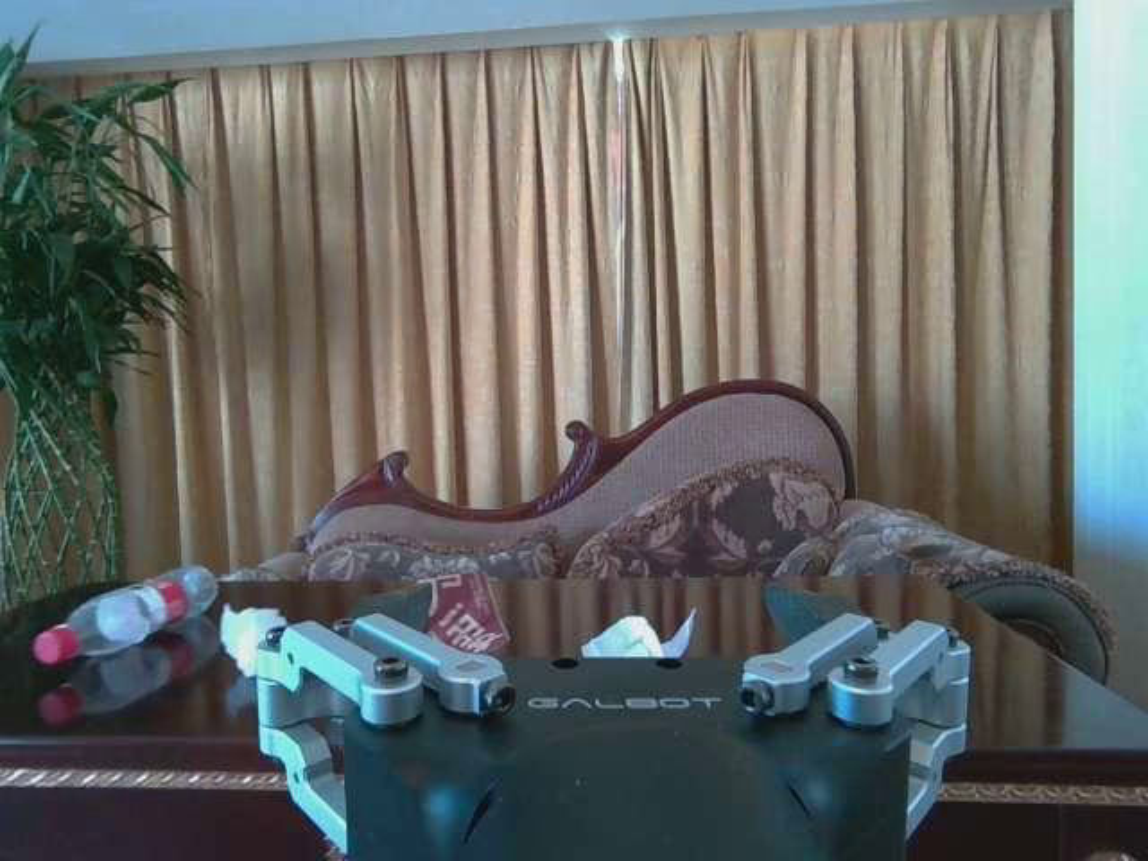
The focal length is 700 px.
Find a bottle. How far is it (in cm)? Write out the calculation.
Position in the image: (110, 623)
Opposite edges: (114, 591), (135, 642)
Size in pixels = sqrt((135 - 114)^2 + (642 - 591)^2) = 55 px
Actual size: about 5.9 cm
Depth = focal length * actual size / size in pixels = 700 * 5.9 / 55 = 75.1 cm
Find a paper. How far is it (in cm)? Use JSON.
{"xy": [632, 637], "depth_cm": 64.2}
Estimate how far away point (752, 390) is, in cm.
209.7
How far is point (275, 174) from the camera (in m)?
2.706
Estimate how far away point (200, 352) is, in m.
2.774
